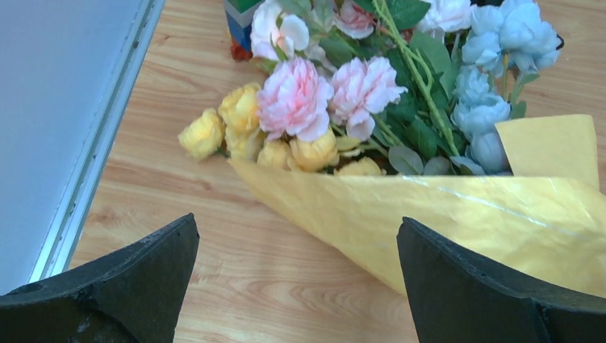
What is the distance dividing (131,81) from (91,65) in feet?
0.16

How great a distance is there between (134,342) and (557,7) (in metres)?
0.59

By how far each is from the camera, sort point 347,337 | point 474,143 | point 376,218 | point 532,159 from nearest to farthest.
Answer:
point 376,218 < point 532,159 < point 474,143 < point 347,337

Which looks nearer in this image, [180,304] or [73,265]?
[180,304]

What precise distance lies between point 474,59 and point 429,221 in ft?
0.56

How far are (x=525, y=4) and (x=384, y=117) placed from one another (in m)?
0.15

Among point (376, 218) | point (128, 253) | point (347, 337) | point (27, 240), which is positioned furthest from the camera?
point (27, 240)

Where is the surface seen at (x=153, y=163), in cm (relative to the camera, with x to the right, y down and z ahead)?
(-16.1, -0.9, 37.5)

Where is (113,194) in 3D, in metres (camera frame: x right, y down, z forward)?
(-0.199, 0.024, 0.362)

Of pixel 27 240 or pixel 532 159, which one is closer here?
pixel 532 159

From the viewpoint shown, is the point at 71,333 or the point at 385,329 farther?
the point at 385,329

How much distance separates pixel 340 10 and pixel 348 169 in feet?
0.51

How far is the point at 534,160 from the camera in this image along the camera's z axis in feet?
0.87

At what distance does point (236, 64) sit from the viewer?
41.7 centimetres

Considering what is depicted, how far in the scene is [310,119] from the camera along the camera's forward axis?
0.898ft

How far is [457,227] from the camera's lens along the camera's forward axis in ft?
0.74

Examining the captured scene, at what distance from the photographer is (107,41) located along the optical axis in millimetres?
429

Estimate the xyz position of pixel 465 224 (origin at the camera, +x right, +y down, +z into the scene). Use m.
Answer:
(0.106, 0.035, 0.226)

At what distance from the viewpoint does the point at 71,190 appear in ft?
1.32

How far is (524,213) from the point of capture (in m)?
0.22

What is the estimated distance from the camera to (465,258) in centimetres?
9.8

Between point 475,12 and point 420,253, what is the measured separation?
11.09 inches

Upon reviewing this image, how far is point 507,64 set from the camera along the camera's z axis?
0.33 metres
